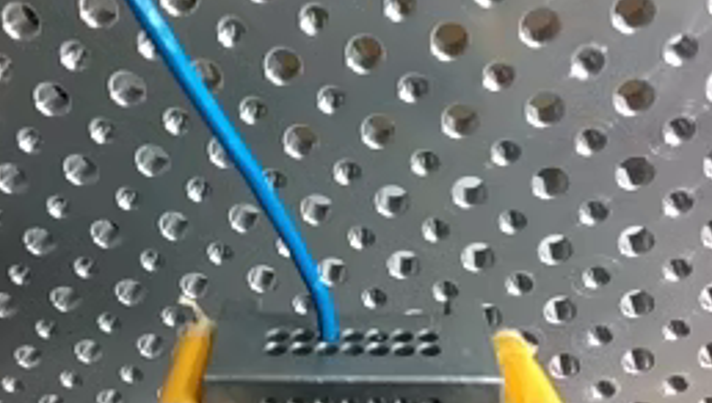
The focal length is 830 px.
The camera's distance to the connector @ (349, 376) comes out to 11 centimeters.
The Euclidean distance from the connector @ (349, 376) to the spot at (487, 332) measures 2 centimeters.
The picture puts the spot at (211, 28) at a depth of 20 centimeters.
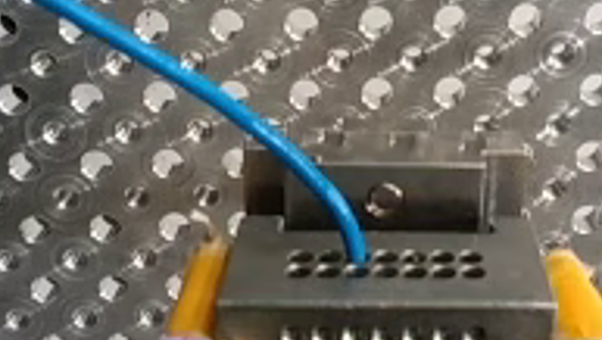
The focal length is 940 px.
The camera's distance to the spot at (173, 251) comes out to 28 centimeters.
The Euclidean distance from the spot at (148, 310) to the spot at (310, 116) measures 8 centimeters.
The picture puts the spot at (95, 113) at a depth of 26 centimeters.
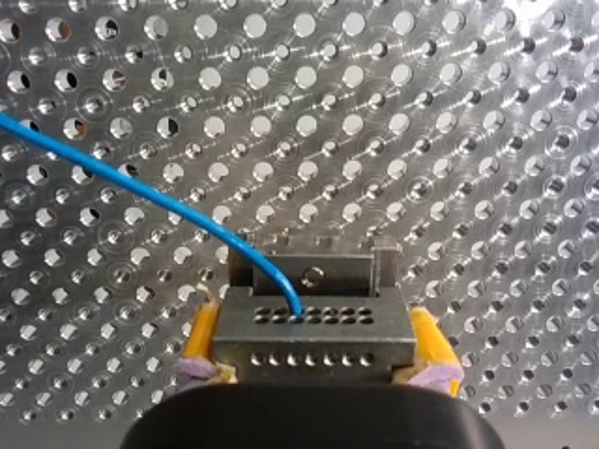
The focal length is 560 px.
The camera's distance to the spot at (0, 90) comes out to 24 centimeters.
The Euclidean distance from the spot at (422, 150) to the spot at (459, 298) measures 8 centimeters.
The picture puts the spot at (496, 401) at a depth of 29 centimeters.
